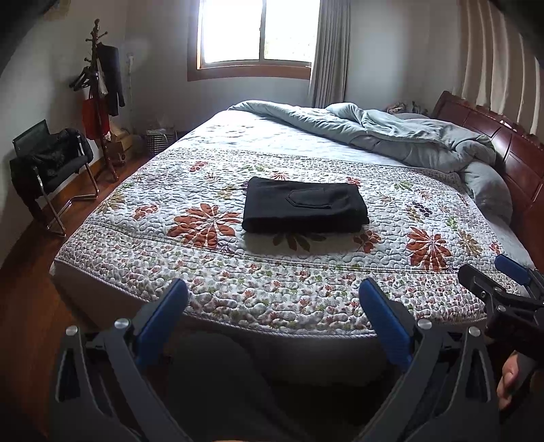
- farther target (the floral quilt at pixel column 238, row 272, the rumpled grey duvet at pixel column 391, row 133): rumpled grey duvet
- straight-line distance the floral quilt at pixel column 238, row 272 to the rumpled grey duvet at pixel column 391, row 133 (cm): 112.7
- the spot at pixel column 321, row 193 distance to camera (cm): 55.7
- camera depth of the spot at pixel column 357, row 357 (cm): 33.1
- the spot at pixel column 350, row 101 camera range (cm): 186.2
